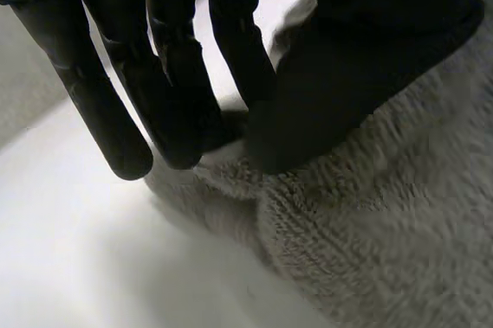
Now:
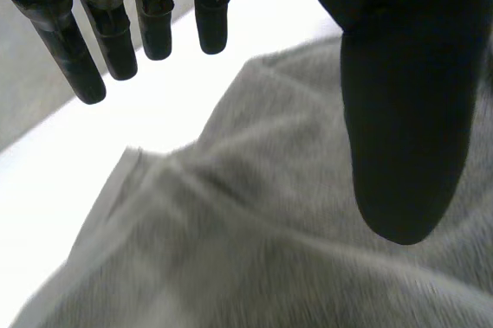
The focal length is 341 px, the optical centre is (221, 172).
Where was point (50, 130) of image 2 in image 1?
[35, 140]
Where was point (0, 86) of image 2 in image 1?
out of view
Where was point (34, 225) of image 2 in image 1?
[39, 262]
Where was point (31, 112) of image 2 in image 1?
[5, 121]
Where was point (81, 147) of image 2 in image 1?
[89, 153]
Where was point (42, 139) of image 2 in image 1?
[24, 152]
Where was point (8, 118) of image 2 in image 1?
out of view
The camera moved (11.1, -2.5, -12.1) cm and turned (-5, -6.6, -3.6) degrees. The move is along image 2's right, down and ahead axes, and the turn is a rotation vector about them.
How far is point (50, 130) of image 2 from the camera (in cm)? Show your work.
In image 1: (35, 140)
Lens distortion: small
Corrected for the turn = (35, 140) rotated by (5, 6.6, 3.6) degrees = (84, 102)
Disparity in x = 84 - 50 = 34 px
Pixels from centre = 84 - 221 = -137 px
Depth = (focal length · move right - pixels from centre · move ahead) / disparity = (341 · 11.1 - (-137) · (-12.1)) / 34 = (3785.1 - 1657.7) / 34 = 2127.4 / 34 = 62.6 cm
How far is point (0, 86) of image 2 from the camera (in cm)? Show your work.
In image 1: out of view, so can't triangulate
Depth by eye ≈ 63.0 cm
